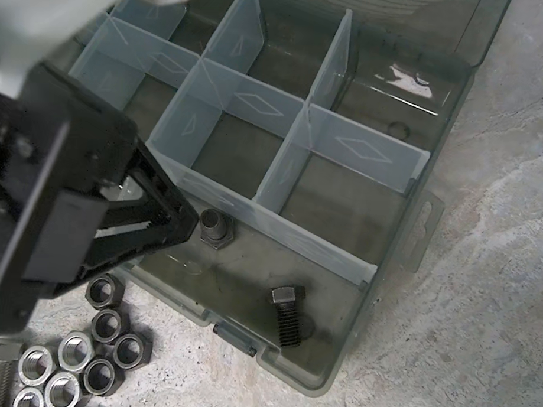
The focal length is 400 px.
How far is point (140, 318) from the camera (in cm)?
26.5
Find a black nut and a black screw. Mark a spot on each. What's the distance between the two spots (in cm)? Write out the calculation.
Black nut: at (101, 298), depth ≈ 27.0 cm
Black screw: at (286, 296), depth ≈ 23.2 cm
Gap in the image plane ≈ 12.4 cm
Depth gap = 27.0 - 23.2 = 3.8 cm
Distance = sqrt(gap in the image plane^2 + depth gap^2) = sqrt(12.4^2 + 3.8^2) = 13.0 cm
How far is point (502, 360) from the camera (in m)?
0.233
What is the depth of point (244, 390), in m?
0.246
